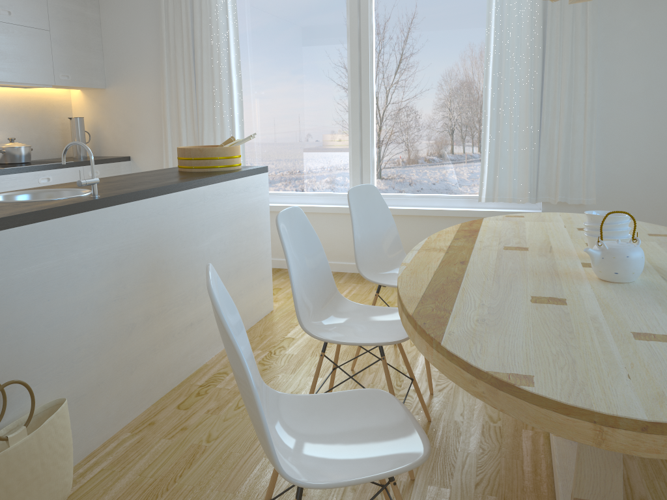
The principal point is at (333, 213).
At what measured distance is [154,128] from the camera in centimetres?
505

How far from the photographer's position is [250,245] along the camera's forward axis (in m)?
3.45

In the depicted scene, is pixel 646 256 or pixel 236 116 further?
pixel 236 116

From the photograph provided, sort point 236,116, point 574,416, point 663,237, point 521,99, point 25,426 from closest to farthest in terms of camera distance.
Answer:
point 574,416 → point 25,426 → point 663,237 → point 521,99 → point 236,116

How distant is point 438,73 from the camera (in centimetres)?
434

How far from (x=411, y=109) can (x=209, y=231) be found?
6.93 ft

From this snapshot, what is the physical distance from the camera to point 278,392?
1.58 meters

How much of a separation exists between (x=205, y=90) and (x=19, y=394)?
3.28 m

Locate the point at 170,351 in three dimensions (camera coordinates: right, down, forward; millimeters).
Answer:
(-756, 638, 2671)

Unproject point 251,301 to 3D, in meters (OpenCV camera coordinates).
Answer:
(-0.50, 0.53, 3.48)

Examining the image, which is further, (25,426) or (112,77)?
(112,77)

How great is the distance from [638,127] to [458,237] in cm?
225

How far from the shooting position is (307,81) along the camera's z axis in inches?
183

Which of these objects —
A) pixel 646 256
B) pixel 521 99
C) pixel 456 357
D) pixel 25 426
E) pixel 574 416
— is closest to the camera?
pixel 574 416

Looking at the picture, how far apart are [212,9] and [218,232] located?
2.35 meters

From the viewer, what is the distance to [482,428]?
2292mm

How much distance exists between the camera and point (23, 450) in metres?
1.69

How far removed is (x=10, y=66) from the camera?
13.7 feet

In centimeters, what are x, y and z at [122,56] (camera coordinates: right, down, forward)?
(-184, -137, 503)

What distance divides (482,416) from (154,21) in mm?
4106

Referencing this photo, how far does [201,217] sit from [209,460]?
120cm

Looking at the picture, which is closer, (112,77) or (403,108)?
(403,108)

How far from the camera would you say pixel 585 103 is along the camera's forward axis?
12.9ft
